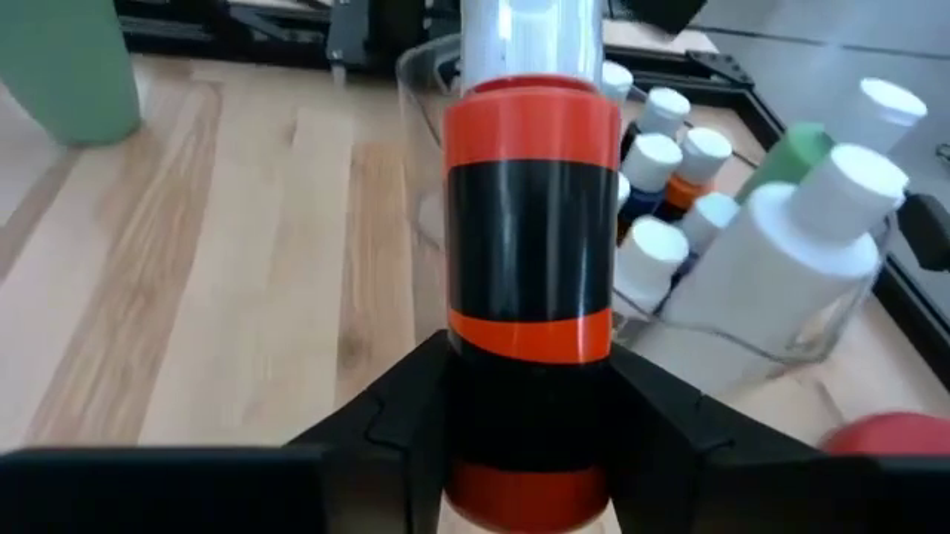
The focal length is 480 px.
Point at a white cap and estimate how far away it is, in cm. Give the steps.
Position in the image: (655, 156)
Opposite edges: (638, 190), (665, 135)
Apparent span = sqrt((665 - 638)^2 + (190 - 135)^2) = 61 px
Physical span: about 3.5 cm
Distance = focal length * physical span / apparent span = 480 * 3.5 / 61 = 27.5 cm
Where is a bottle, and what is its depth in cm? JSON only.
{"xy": [793, 254], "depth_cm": 16.9}
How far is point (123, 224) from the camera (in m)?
0.298
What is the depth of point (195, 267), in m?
0.287
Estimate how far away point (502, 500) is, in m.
0.082
